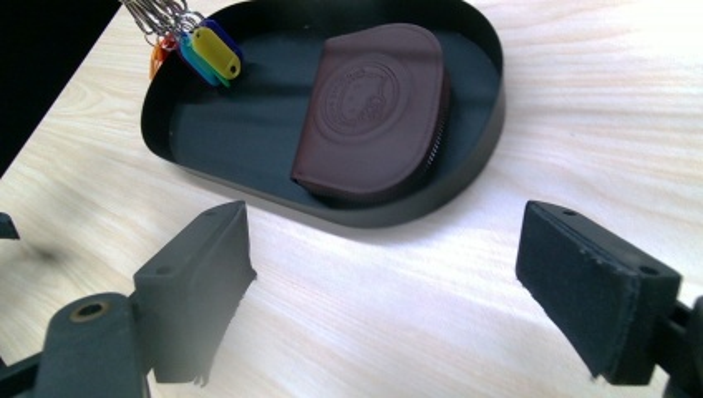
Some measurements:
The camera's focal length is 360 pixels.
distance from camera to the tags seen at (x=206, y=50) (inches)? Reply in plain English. The estimated depth of the tags seen at (x=206, y=50) from the camera is 11.0 inches.
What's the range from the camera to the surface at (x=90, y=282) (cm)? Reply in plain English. The surface at (x=90, y=282) is at a depth of 29.6 centimetres.
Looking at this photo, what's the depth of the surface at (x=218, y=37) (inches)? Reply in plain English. Along the camera's viewing axis, the surface at (x=218, y=37) is 11.2 inches out.
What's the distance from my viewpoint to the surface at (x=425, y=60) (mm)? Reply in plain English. From where the picture was taken, the surface at (x=425, y=60) is about 201 millimetres away.
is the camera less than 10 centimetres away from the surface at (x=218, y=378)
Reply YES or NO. NO.
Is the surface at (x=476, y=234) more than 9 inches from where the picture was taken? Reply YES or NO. NO.
